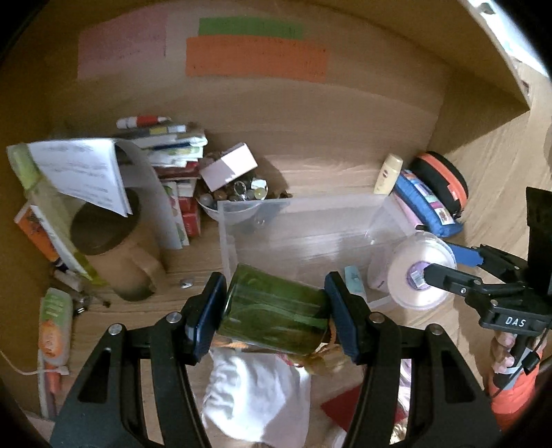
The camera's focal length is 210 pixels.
i need the depth for the brown mug
Reply in plain English.
Answer:
The z-distance from the camera to the brown mug is 0.150 m.
quick q: the small white box under 0.5 m from the cam?
Answer:
yes
